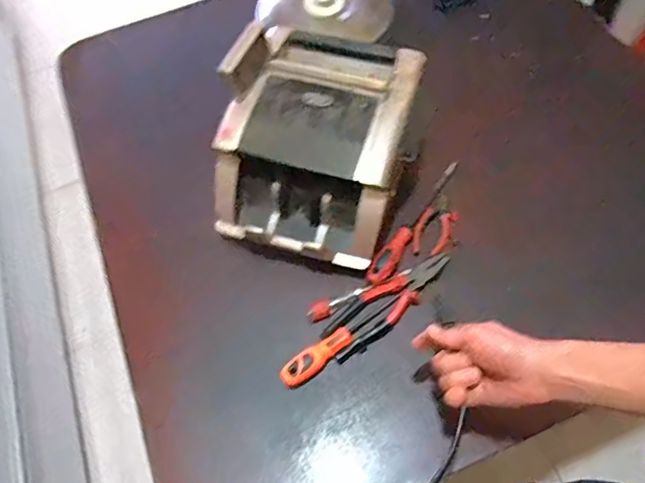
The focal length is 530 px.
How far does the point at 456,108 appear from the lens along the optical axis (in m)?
1.107

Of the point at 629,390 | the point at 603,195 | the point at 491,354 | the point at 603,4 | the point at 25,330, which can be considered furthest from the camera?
the point at 603,4

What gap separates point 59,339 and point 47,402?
0.184 m

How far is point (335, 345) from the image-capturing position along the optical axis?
2.319ft

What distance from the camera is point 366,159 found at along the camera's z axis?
68.2cm

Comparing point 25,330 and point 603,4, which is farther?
point 603,4

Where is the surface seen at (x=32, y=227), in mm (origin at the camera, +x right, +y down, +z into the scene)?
(-841, -41, 1548)

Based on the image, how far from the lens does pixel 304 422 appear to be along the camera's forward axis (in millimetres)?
690

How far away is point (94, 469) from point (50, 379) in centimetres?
25.1

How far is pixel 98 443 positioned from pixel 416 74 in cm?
120.3

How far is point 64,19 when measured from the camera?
2.327 meters

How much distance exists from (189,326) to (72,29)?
216.9 centimetres

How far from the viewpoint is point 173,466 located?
65.9 centimetres

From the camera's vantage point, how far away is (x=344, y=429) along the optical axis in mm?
684

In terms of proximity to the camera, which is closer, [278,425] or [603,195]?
[278,425]

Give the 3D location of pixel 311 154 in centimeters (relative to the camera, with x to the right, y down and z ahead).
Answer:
(-1.4, -11.2, 68.3)

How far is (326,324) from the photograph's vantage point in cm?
73.3

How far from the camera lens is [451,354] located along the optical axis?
1.832 ft

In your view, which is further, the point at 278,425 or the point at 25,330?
the point at 25,330

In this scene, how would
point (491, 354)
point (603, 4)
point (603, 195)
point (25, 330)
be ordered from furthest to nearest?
point (603, 4) > point (25, 330) > point (603, 195) > point (491, 354)

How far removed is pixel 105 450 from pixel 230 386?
84.9 cm

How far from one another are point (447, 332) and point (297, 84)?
0.389m

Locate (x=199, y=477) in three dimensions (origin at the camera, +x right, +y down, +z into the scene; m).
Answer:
(-0.152, 0.292, 0.657)
